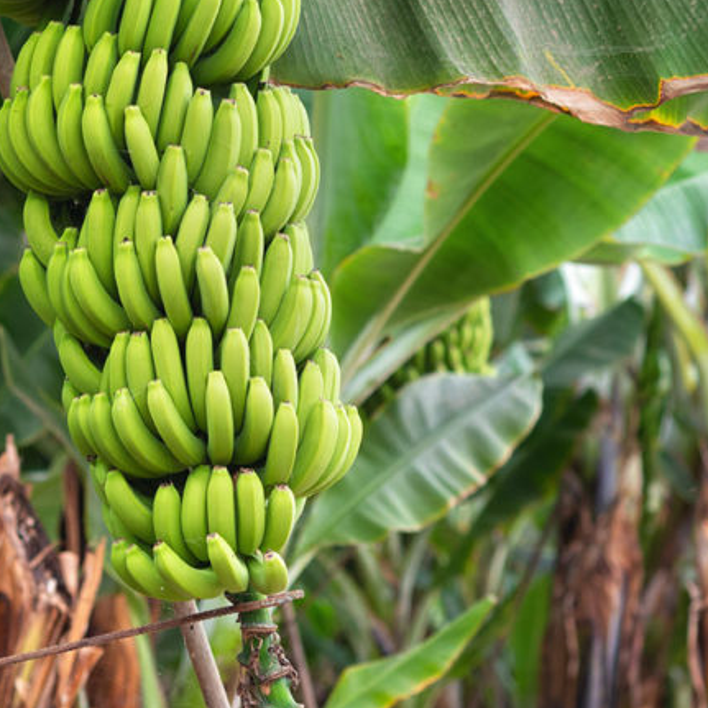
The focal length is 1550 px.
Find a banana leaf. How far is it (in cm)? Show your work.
Position in the image: (424, 457)
Opposite edges: (293, 552), (529, 378)
Size in the image = sqrt((529 - 293)**2 + (552 - 378)**2) = 293 px
Physical size ~ 57.4 cm
Distance from the camera = focal length * physical size / size in the image = 1550 * 57.4 / 293 = 303.7 cm
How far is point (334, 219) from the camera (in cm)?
280.0
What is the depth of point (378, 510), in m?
2.939
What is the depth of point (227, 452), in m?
1.322
